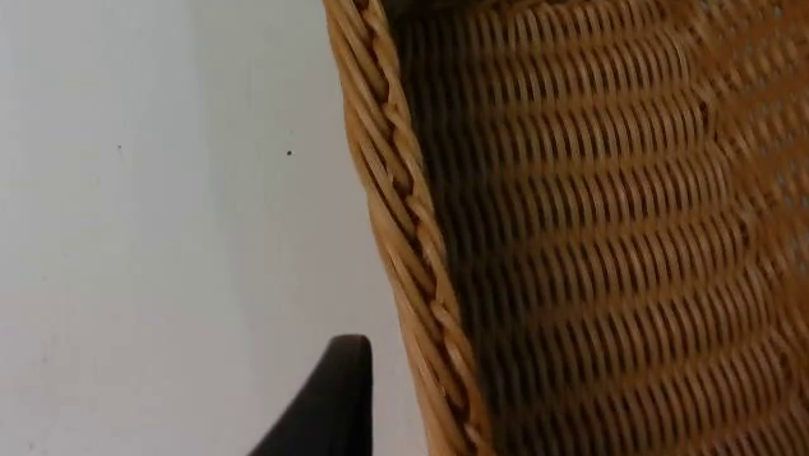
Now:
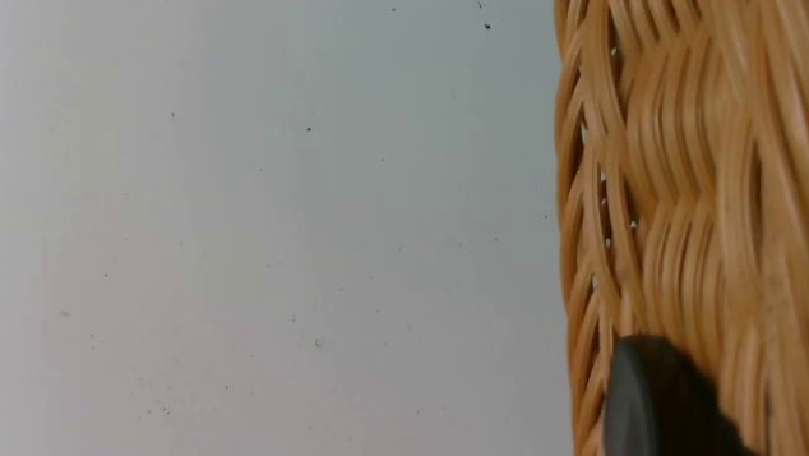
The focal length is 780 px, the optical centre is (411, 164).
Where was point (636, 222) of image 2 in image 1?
moved
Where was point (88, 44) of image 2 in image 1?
[23, 69]
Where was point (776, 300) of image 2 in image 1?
moved
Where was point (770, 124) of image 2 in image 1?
moved
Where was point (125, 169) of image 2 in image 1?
[78, 218]
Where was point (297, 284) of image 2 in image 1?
[303, 341]
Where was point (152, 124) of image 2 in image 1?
[108, 160]
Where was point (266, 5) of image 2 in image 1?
[236, 13]
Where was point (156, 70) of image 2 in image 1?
[109, 96]
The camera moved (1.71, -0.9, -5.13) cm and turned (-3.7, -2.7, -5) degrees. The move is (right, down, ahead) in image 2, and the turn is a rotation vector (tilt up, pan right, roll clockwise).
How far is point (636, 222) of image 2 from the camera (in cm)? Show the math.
In image 1: it moved, so can't triangulate
Estimated depth ≈ 11.5 cm
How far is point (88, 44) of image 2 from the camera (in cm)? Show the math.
In image 1: (23, 69)
Lens distortion: small
Without the rotation = (23, 69) rotated by (3.7, 2.7, 5) degrees = (75, -12)
Disparity in y = -12 − 44 = -56 px
Pixels from centre = -12 − 164 = -176 px
Depth = (focal length × move down − pixels from centre × move ahead) / disparity = (780 × (-0.9) − (-176) × (-5.13)) / (-56) = (-702 − 902.88) / (-56) = -1604.88 / (-56) = 28.7 cm
